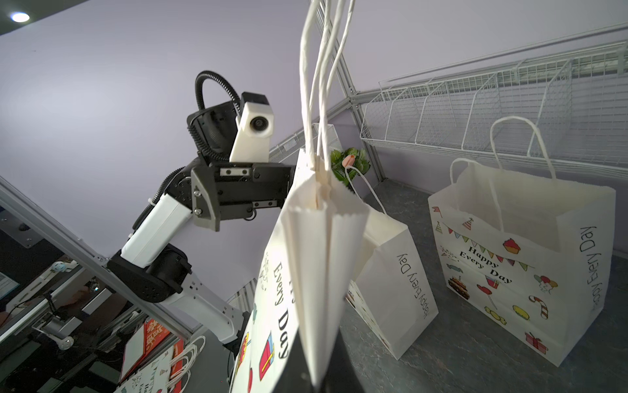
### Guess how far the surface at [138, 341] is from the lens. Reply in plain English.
From the lens, the surface at [138, 341] is about 95.8 centimetres away.

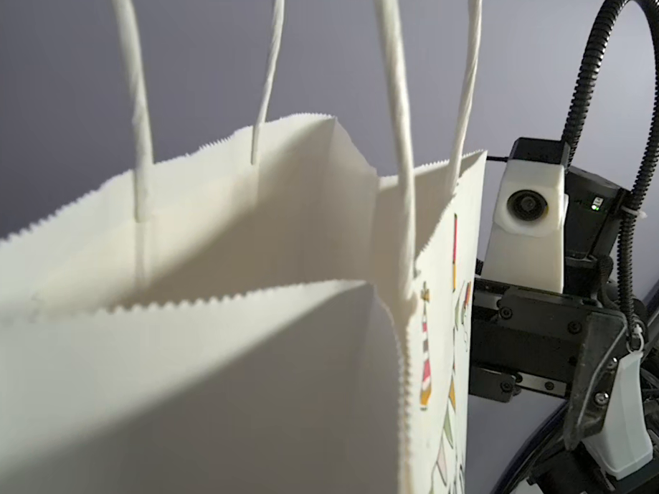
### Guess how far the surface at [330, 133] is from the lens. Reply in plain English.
From the lens, the surface at [330, 133] is about 19.4 centimetres away.

